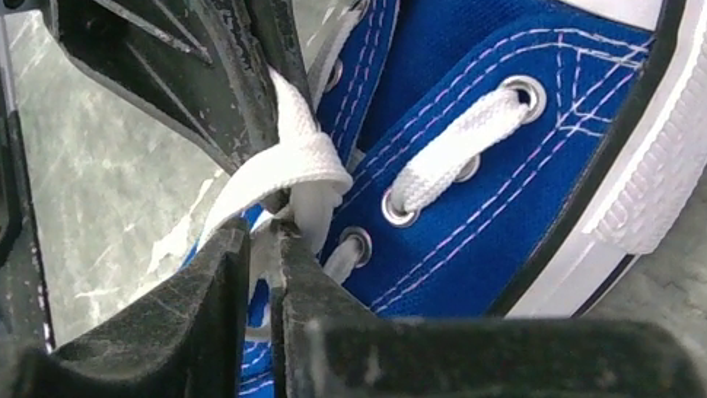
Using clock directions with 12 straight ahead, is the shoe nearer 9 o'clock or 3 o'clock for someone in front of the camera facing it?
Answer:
9 o'clock
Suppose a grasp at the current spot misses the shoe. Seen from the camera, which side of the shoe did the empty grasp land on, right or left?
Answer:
left
